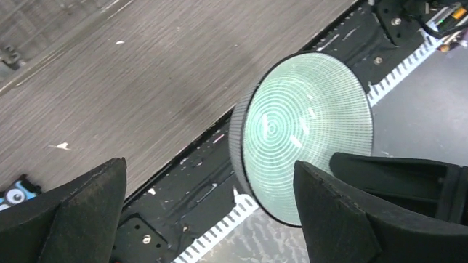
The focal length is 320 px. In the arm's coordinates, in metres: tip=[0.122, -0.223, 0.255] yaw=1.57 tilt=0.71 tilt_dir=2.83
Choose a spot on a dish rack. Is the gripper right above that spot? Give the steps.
Dish rack: pixel (5, 6)
Where the gripper would land: (161, 103)
Error right in the image ~ -0.156 m
Error up in the image ~ 0.105 m
Image right, in the arm's axes = (cos(yaw), sin(yaw)) = (cos(1.57), sin(1.57)) = (0.001, 1.000)
Image up, in the arm's axes = (-sin(yaw), cos(yaw)) = (-1.000, 0.001)
Move = error right * image right + error up * image up = -0.156 * (0.001, 1.000) + 0.105 * (-1.000, 0.001) = (-0.105, -0.156) m
Target = tip + move = (0.122, -0.223) + (-0.105, -0.156) = (0.017, -0.379) m
Length of the move = sqrt((-0.105)**2 + (-0.156)**2) = 0.188 m
Lined up (within 0.02 m)? 0.188 >= 0.02, so no
